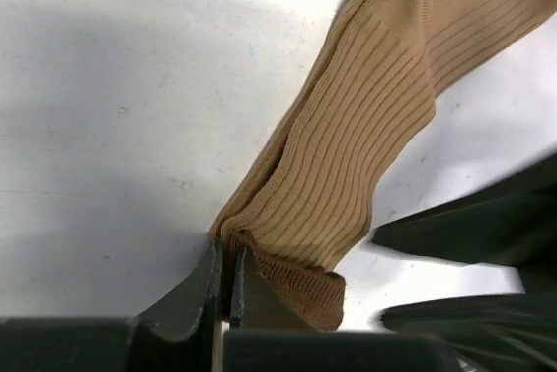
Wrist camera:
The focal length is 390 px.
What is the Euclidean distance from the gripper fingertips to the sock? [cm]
13.4
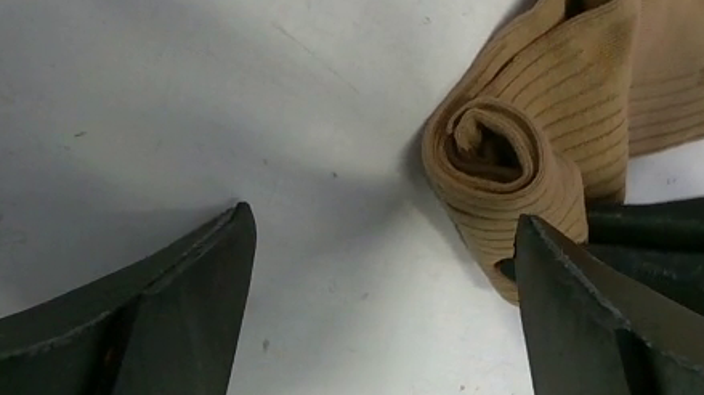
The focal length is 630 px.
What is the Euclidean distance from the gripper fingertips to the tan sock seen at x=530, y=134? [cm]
5.3
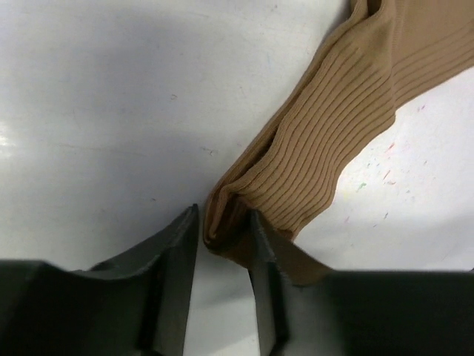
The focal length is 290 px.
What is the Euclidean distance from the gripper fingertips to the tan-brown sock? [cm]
14.7
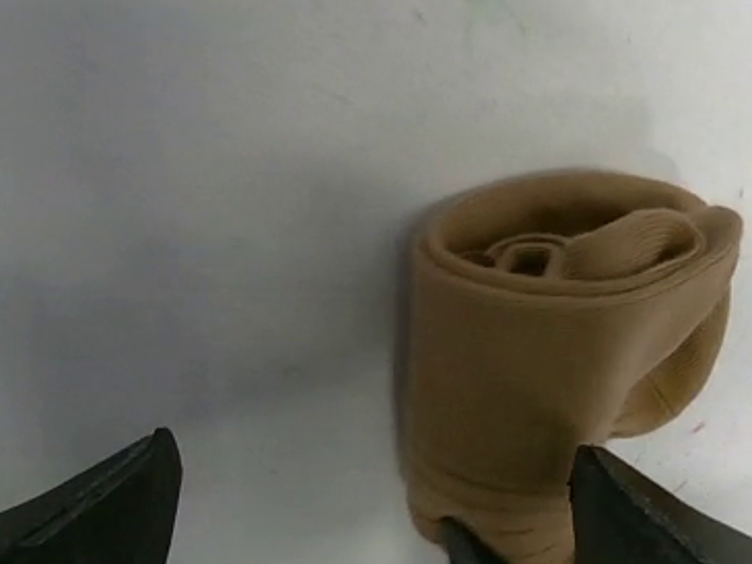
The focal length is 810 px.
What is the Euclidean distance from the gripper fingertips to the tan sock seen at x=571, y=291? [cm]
4.9
